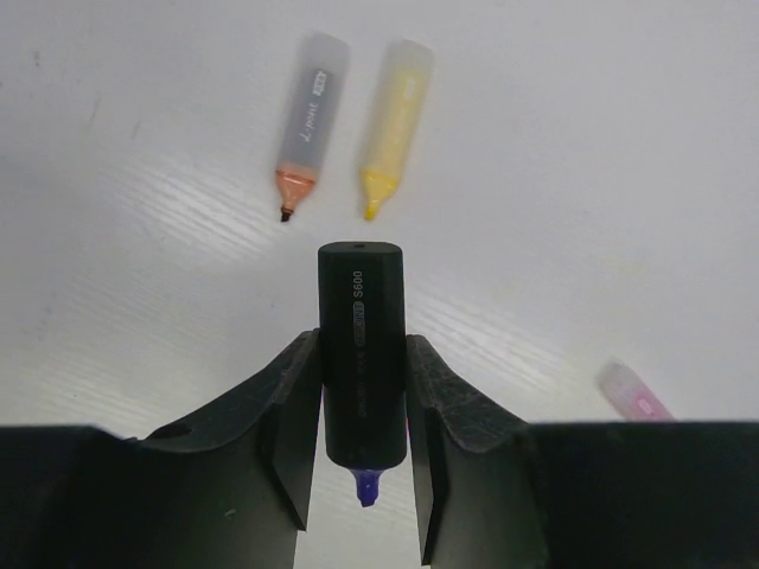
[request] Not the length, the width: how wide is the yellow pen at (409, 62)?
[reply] 0.025 m
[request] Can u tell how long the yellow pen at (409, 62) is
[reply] 0.112 m
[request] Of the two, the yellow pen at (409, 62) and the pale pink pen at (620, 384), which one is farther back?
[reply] the pale pink pen
